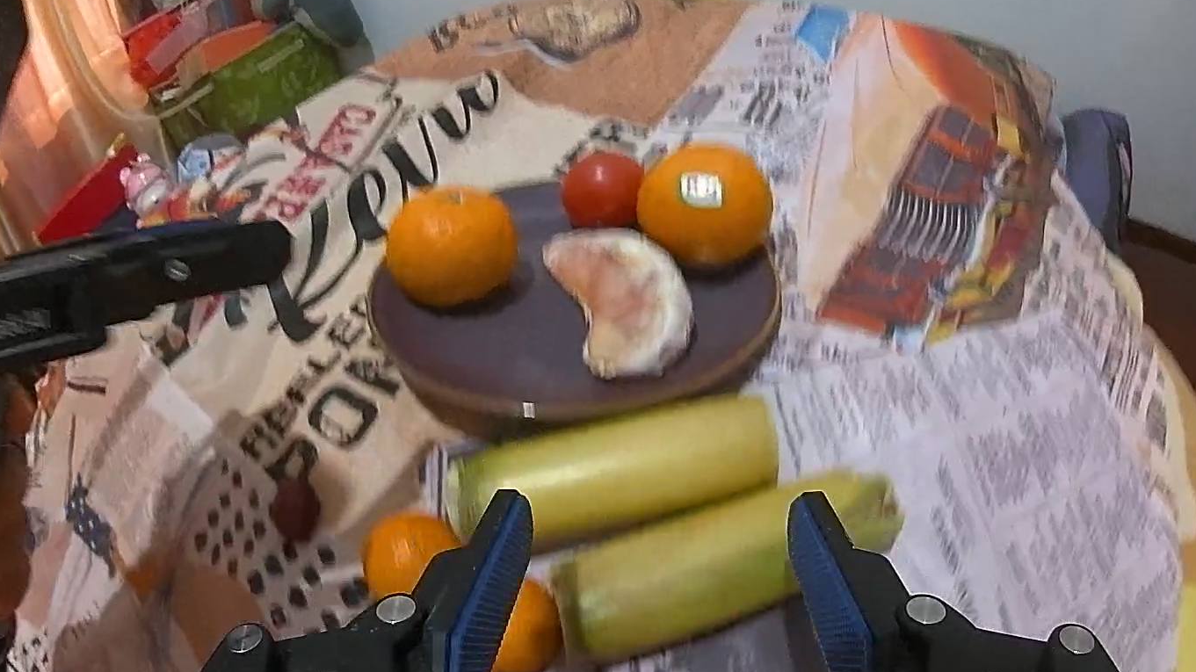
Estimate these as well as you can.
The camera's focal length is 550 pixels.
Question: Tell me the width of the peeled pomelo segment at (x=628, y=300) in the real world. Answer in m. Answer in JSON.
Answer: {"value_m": 0.046}

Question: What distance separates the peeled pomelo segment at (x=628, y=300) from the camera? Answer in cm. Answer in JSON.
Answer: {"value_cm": 22.7}

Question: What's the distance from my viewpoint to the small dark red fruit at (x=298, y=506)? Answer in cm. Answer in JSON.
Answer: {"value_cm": 18.0}

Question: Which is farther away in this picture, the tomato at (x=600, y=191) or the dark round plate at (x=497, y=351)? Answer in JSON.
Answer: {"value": "tomato"}

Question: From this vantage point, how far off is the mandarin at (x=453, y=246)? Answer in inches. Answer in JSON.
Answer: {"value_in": 8.6}

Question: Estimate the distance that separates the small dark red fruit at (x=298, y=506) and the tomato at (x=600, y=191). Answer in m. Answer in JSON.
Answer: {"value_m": 0.207}

